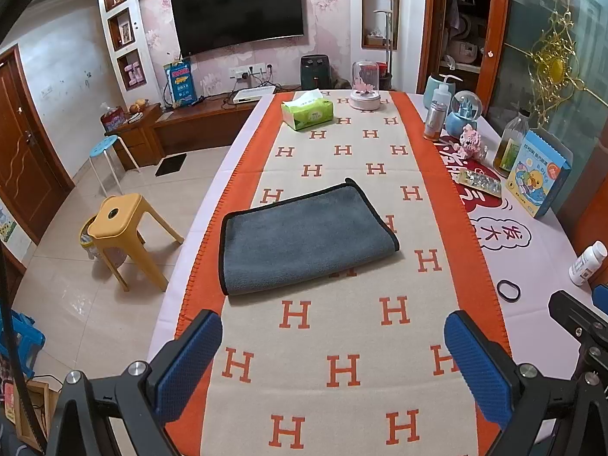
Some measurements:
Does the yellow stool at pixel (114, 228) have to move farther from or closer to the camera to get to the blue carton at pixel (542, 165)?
Closer.
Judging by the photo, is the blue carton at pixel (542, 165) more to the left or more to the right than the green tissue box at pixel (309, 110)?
Right.
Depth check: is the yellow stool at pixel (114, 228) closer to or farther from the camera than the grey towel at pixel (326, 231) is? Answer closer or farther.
Farther.
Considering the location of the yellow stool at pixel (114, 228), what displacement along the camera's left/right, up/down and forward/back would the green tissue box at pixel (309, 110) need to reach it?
Left 93.8 cm, then down 32.5 cm, then forward 22.1 cm.
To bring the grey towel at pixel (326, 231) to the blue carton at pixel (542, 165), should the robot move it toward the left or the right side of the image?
Right.
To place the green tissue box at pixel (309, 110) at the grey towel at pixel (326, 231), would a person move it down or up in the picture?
Down.
